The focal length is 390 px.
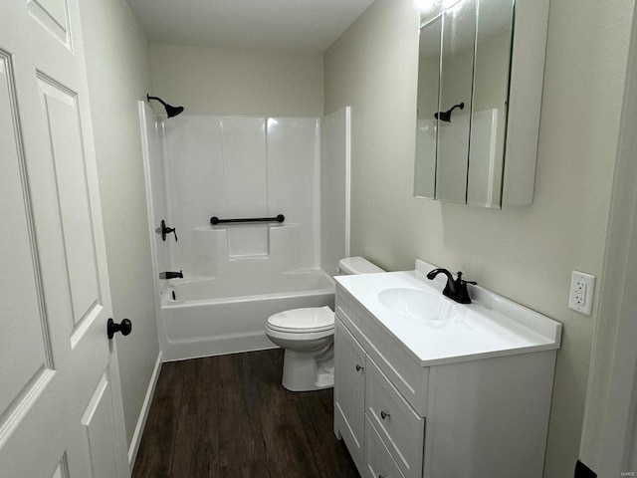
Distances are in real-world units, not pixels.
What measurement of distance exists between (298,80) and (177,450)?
2.93 meters

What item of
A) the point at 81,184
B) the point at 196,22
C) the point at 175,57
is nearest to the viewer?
the point at 81,184

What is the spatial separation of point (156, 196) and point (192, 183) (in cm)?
55

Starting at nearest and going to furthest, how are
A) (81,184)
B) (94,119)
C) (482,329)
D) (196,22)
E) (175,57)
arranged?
1. (81,184)
2. (482,329)
3. (94,119)
4. (196,22)
5. (175,57)

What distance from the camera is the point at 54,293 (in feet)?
2.71

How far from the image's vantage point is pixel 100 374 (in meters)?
1.11

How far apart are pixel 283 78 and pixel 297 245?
1497 millimetres

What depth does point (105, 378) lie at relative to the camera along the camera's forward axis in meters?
1.18

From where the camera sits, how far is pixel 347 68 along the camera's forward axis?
2.90 metres

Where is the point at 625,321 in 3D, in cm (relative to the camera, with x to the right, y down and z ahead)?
(33, 9, 43)

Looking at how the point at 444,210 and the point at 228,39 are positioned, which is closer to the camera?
the point at 444,210

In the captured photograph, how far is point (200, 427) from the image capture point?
217 cm

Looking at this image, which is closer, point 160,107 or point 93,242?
point 93,242

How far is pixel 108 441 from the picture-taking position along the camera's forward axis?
117cm

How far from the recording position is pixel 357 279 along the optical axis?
6.21 feet

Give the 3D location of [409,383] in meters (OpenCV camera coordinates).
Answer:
(0.28, 0.45, 1.23)

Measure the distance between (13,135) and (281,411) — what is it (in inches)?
80.3

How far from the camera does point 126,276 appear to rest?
197cm

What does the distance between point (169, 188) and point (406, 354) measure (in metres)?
2.77

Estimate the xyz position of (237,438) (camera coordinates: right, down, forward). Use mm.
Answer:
(-428, 1053, 2078)

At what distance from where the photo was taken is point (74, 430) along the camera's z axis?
892mm

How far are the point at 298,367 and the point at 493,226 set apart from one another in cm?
156

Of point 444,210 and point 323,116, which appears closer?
point 444,210
